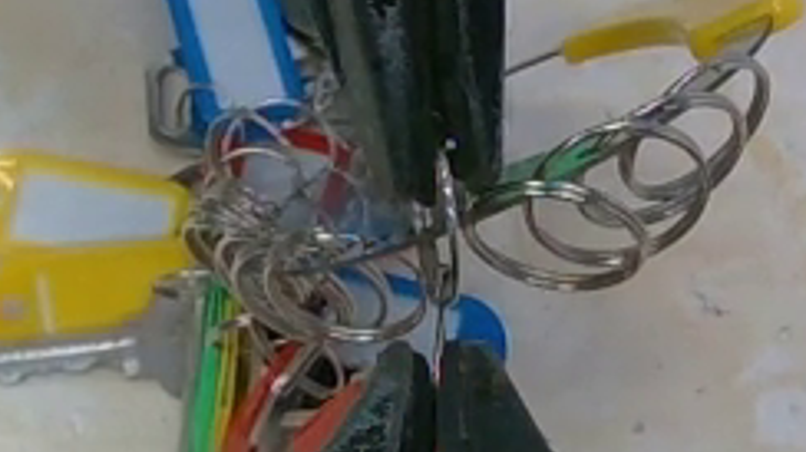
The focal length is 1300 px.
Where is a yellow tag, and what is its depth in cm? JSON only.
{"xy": [21, 196], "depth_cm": 25.4}
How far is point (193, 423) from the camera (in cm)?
24.7
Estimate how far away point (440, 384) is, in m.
0.130
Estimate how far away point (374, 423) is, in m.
0.115
